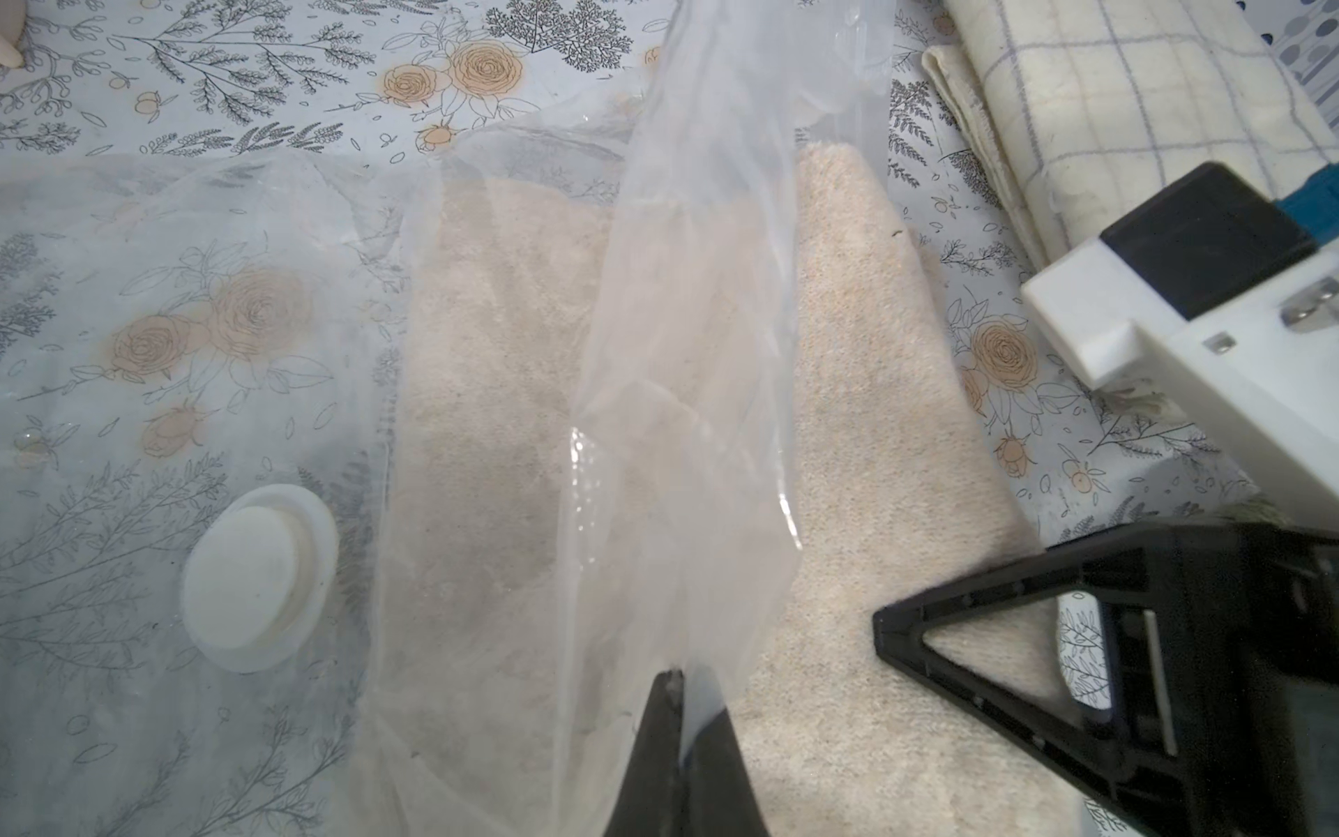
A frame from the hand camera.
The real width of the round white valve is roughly 0.053 meters.
